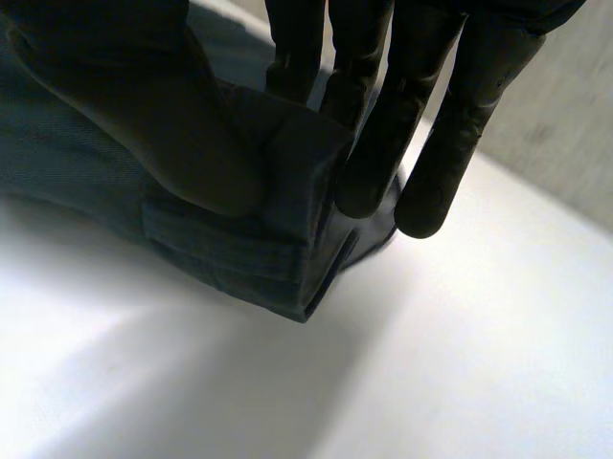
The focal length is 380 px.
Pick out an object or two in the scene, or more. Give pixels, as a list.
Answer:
- shorts (240,259)

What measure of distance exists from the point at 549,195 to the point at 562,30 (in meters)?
0.233

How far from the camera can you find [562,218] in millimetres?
522

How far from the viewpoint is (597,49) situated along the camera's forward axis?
50.0 centimetres

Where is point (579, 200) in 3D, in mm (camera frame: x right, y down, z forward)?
(413, -39, 558)

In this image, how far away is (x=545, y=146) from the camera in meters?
0.564

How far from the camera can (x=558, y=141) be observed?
1.812 feet

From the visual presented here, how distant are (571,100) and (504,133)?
0.093m

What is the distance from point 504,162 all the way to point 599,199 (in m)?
0.139

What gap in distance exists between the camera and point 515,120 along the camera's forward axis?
0.577 metres

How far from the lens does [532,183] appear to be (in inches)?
23.16

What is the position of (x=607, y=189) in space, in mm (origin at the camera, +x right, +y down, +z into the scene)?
(437, -53, 536)

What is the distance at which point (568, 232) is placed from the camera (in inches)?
19.20

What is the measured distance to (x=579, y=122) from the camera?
532 mm
